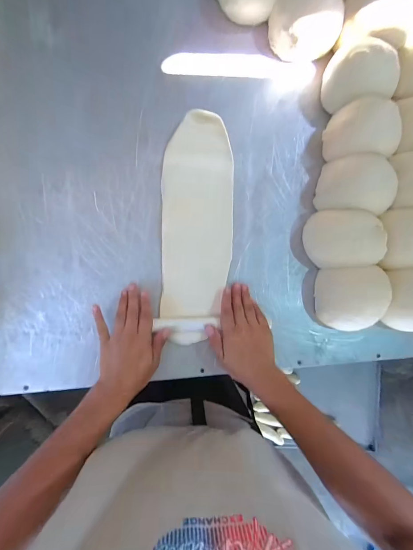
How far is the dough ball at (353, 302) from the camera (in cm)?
44.0
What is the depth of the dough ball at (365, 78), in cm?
43.1
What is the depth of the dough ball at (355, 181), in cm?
43.5
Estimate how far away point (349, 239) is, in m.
0.404
